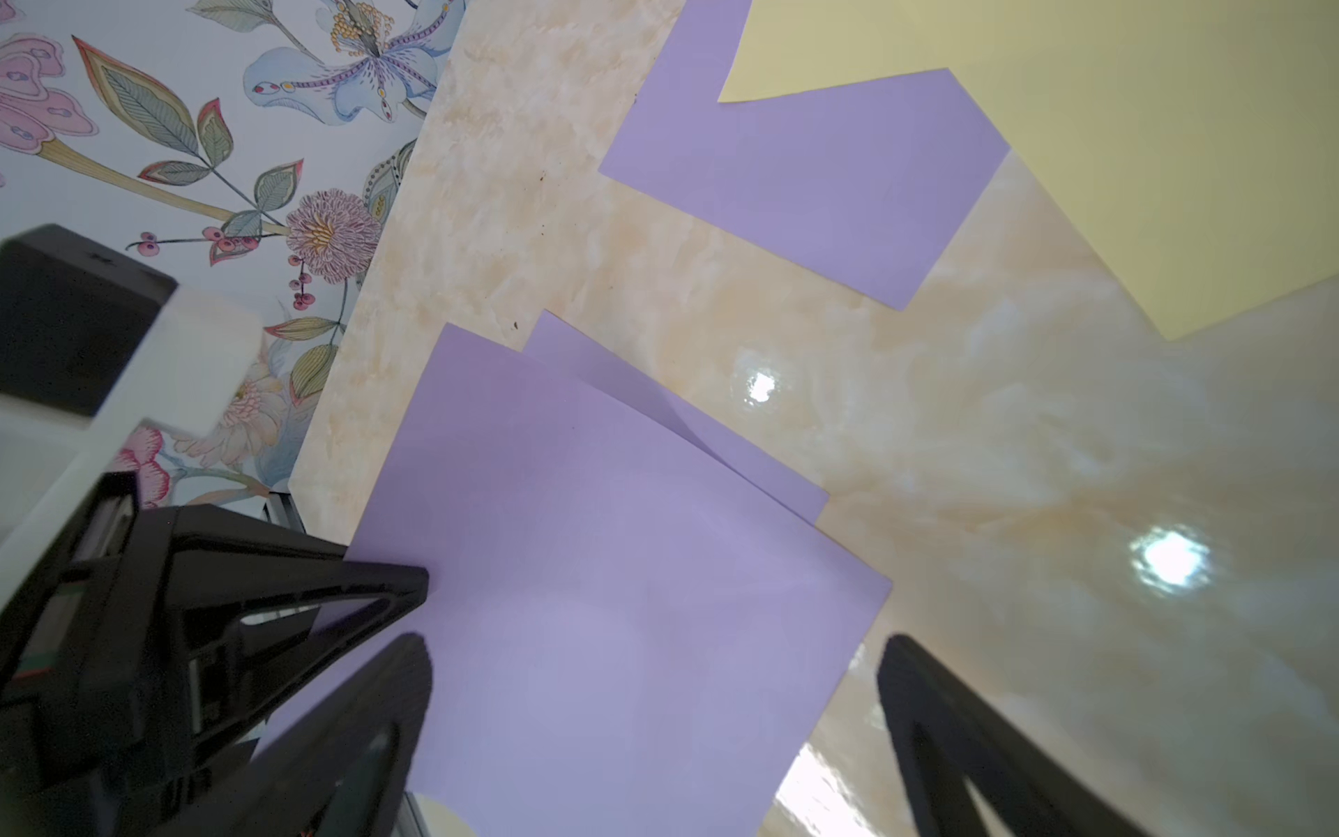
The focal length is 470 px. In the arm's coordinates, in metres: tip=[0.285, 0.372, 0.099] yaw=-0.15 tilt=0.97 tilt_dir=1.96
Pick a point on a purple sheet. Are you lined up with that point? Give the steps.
Purple sheet: pixel (844, 176)
Where the gripper would land if lowered vertically: (807, 633)
Gap right in the image: about 0.032 m
Gap up in the image: about 0.160 m
Image right, in the arm's axes = (cos(yaw), sin(yaw)) = (cos(-0.15), sin(-0.15)) = (0.989, -0.149)
Image up, in the arm's axes = (-sin(yaw), cos(yaw)) = (0.149, 0.989)
Move = gap right * image right + gap up * image up = 0.032 * (0.989, -0.149) + 0.160 * (0.149, 0.989) = (0.055, 0.153) m
Target = tip + move = (0.285, 0.372) + (0.055, 0.153) = (0.340, 0.525) m
Length of the move = sqrt(0.055^2 + 0.153^2) = 0.163 m
Lined up (within 0.02 m)? 0.163 >= 0.02, so no
